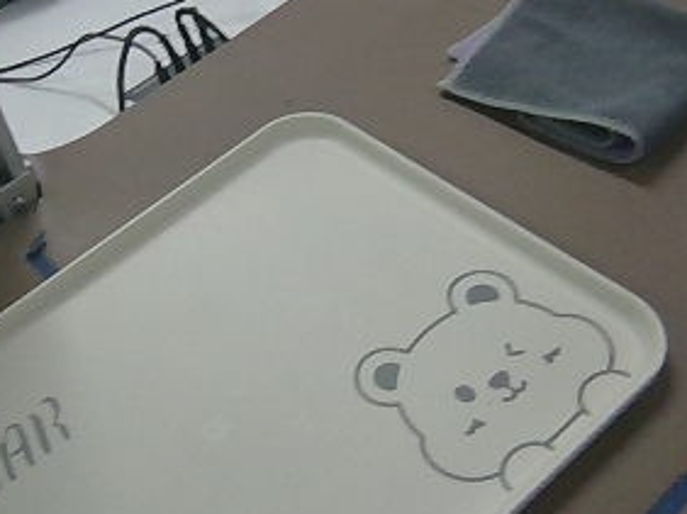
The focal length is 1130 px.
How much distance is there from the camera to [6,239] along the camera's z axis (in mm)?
645

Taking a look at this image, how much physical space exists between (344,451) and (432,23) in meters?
0.322

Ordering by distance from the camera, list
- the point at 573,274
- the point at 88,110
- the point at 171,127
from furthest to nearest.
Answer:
1. the point at 88,110
2. the point at 171,127
3. the point at 573,274

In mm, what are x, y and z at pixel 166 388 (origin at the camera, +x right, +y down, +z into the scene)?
(-88, 66, 564)

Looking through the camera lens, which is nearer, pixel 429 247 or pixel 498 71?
pixel 429 247

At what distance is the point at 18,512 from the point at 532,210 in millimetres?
307

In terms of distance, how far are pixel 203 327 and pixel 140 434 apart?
0.225ft

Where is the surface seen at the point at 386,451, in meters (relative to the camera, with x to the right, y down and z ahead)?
(0.019, 0.090, 0.529)

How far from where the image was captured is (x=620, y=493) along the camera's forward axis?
0.505 meters

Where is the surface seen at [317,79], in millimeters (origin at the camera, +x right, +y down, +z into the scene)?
(-16, -112, 711)

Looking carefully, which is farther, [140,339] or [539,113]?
[539,113]

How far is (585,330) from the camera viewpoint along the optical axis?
0.563m

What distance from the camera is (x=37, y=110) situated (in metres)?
0.873

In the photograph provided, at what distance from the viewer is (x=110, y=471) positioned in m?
0.536

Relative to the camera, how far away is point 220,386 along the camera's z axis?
0.562 meters

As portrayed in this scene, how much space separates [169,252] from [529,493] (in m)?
0.238

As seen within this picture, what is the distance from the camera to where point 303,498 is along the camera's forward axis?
516mm

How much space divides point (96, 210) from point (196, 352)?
0.127 meters

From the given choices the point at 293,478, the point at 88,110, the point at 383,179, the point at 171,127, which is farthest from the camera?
the point at 88,110

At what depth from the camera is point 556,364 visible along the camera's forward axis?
551 mm

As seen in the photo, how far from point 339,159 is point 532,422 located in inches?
8.01

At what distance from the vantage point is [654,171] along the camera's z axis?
0.630 meters
